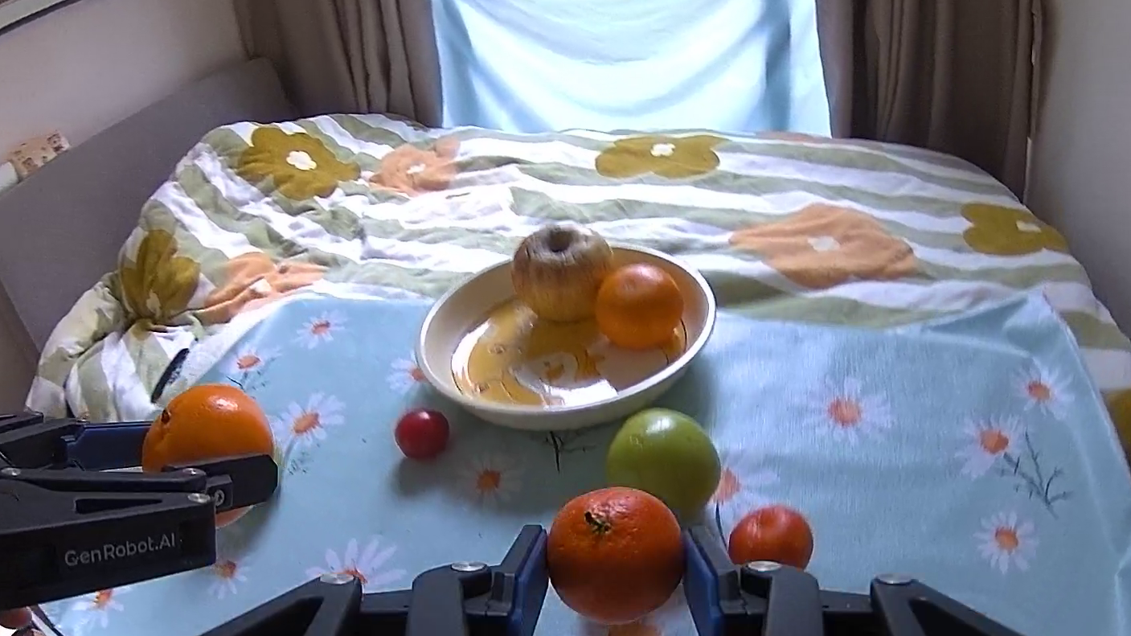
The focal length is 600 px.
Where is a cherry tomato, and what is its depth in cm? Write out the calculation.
Pixel: (423, 433)
Endpoints: (422, 408), (422, 461)
Span in pixels = 461 − 408 = 53 px
Real span ≈ 3.2 cm
Distance = focal length × real span / span in pixels = 600 × 3.2 / 53 = 36.2 cm
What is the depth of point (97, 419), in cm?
78.4
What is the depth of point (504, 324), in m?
0.439
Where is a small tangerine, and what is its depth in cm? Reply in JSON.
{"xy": [614, 553], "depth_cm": 12.3}
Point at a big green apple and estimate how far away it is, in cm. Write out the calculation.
Pixel: (664, 461)
Endpoints: (616, 432), (717, 487)
Span in pixels = √((717 − 616)² + (487 − 432)²) = 115 px
Real span ≈ 5.5 cm
Distance = focal length × real span / span in pixels = 600 × 5.5 / 115 = 28.7 cm
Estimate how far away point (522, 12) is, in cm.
143.8
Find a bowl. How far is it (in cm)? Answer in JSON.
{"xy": [701, 305], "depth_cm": 39.5}
